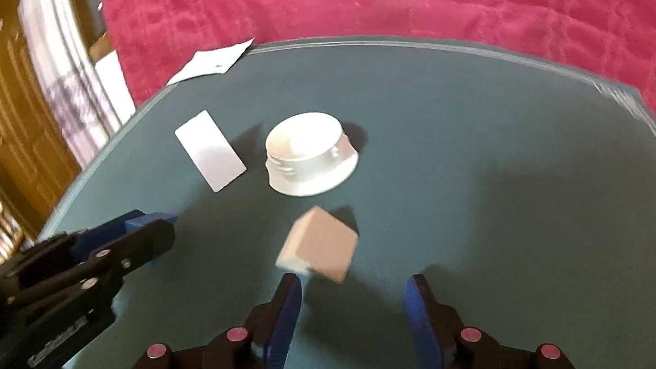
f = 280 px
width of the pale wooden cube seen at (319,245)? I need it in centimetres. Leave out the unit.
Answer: 3.5
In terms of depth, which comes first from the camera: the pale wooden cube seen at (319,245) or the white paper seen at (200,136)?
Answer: pale wooden cube
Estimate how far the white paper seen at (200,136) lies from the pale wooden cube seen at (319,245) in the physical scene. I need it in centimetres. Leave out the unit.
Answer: 13.0
